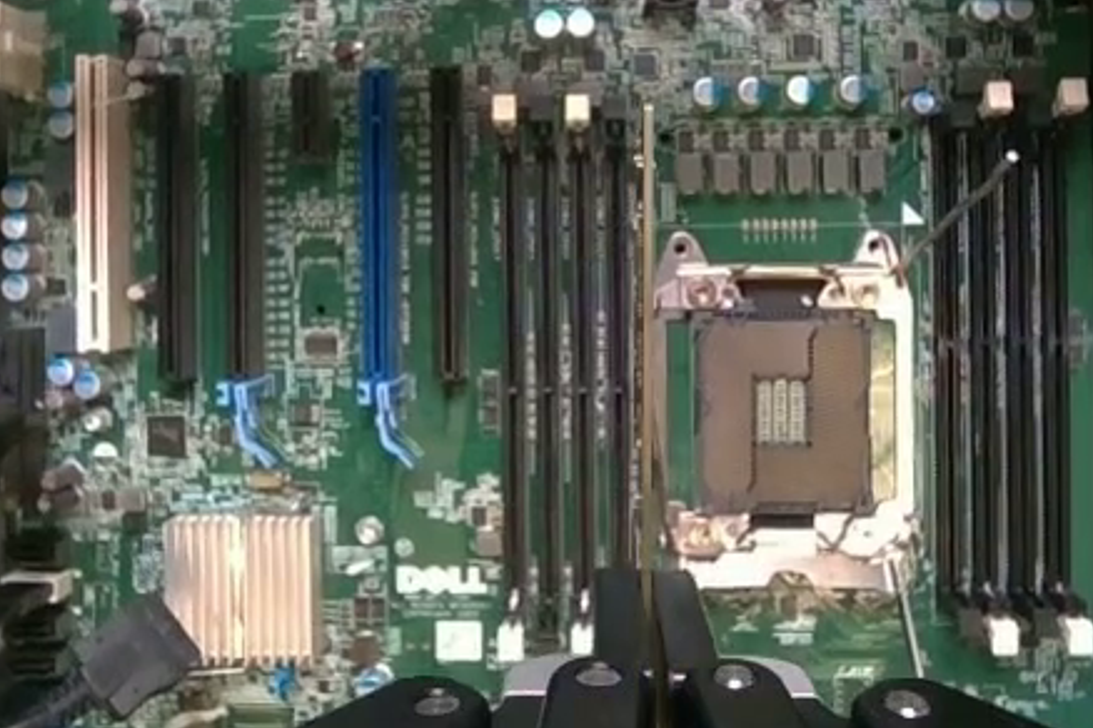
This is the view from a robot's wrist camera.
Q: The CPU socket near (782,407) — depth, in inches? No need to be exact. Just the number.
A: 11
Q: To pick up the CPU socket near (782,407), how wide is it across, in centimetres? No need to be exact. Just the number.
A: 8
